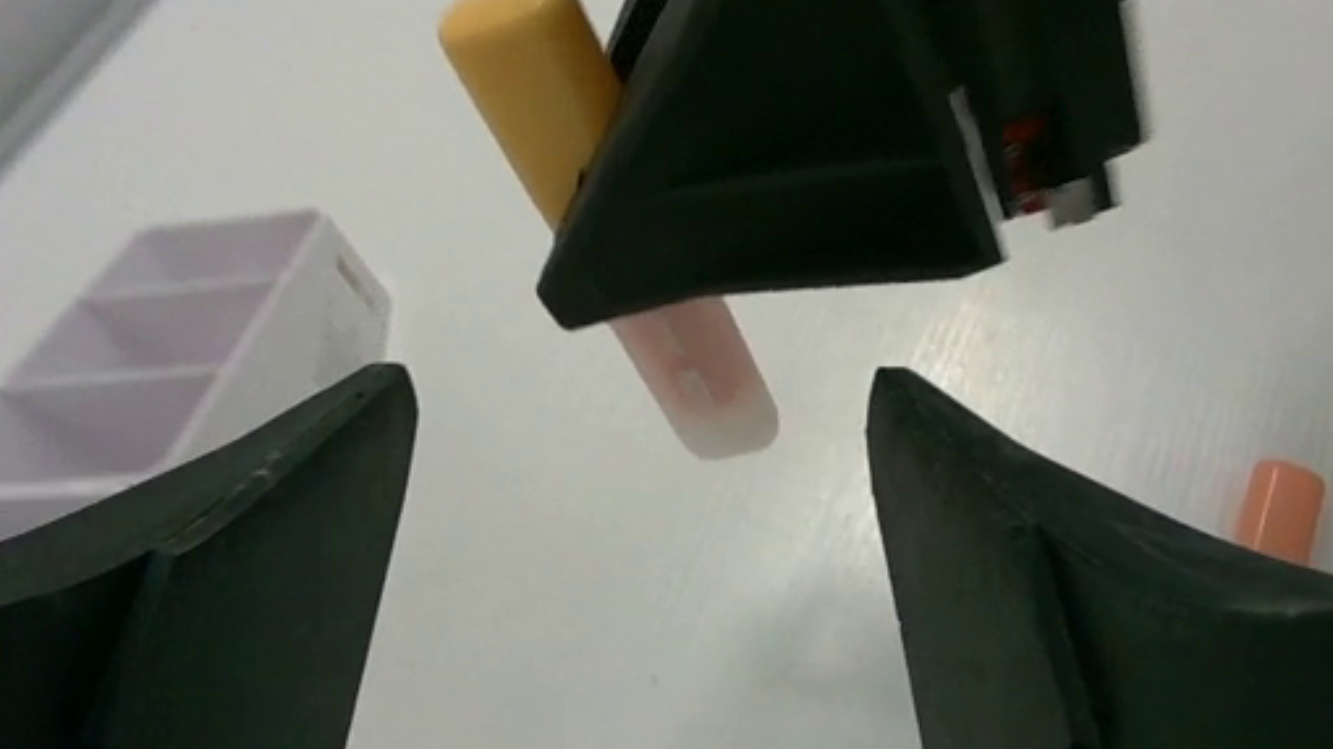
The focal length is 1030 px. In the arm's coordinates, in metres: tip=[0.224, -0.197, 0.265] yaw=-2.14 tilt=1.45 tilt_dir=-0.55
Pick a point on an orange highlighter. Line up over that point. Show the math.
Orange highlighter: pixel (519, 40)
Going straight down, the gripper lands at: (800, 706)
Offset right in the picture ~ -0.014 m
Offset up in the picture ~ 0.047 m
Picture right, in the arm's axes = (cos(yaw), sin(yaw)) = (cos(-2.14), sin(-2.14)) = (-0.539, -0.842)
Picture up, in the arm's axes = (-sin(yaw), cos(yaw)) = (0.842, -0.539)
Move = offset right * picture right + offset up * picture up = -0.014 * (-0.539, -0.842) + 0.047 * (0.842, -0.539) = (0.047, -0.014) m
Goal = tip + move = (0.224, -0.197) + (0.047, -0.014) = (0.271, -0.211) m
Length of the move = sqrt(0.047**2 + (-0.014)**2) = 0.049 m
Lined up before moving (within 0.02 m)? 0.049 >= 0.02, so no
